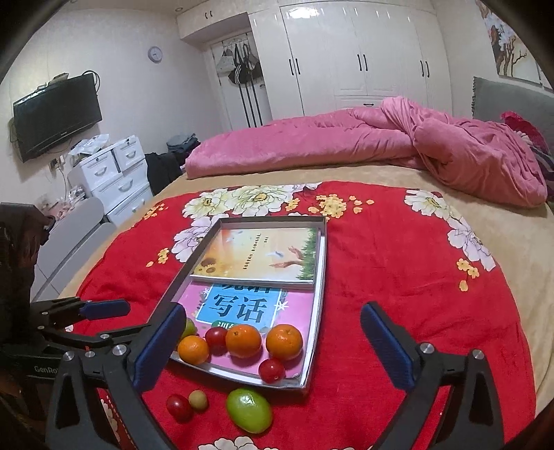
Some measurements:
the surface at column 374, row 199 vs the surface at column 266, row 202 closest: surface at column 374, row 199
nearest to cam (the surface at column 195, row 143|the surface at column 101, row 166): surface at column 101, row 166
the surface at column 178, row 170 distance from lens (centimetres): 161
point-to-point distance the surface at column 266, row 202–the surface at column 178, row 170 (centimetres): 145
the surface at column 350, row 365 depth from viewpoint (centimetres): 19
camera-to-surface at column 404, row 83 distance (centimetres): 161
